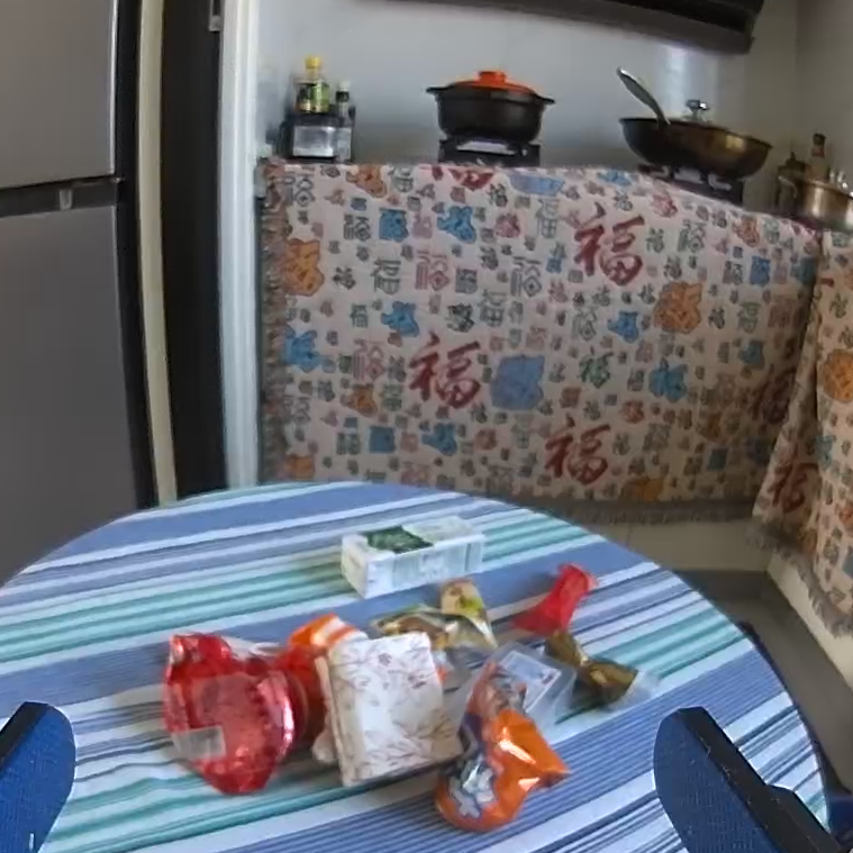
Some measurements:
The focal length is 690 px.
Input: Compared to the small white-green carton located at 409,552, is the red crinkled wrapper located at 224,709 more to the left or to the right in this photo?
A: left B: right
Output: A
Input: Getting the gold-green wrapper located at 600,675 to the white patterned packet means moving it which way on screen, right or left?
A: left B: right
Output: A
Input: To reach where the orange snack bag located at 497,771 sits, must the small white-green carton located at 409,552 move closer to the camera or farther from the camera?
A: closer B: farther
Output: A
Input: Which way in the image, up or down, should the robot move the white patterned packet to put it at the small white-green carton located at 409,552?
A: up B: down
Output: A
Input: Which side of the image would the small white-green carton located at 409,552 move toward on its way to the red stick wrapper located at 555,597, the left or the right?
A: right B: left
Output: A
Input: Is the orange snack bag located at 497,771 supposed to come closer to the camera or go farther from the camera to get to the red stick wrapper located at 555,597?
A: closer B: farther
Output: B
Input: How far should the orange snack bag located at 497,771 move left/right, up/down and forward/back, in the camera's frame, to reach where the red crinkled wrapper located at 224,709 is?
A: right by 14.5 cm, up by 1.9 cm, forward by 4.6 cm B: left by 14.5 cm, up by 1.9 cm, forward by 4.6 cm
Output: B
